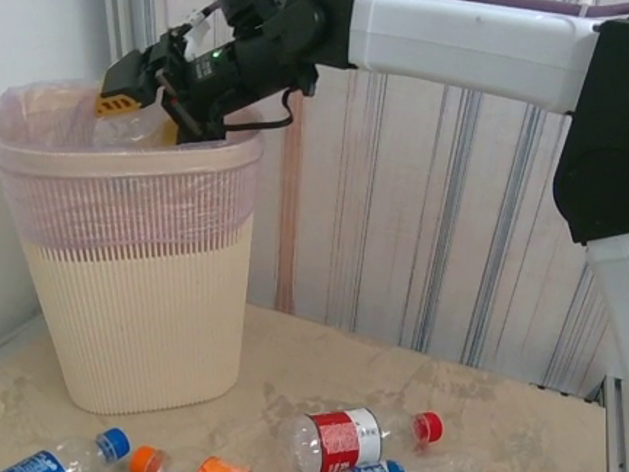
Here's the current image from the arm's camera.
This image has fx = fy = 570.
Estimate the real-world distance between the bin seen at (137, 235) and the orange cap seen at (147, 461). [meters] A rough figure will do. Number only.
0.21
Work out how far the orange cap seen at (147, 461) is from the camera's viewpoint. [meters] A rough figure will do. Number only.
0.53
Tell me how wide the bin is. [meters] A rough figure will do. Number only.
0.21
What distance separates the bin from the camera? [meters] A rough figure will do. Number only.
0.49
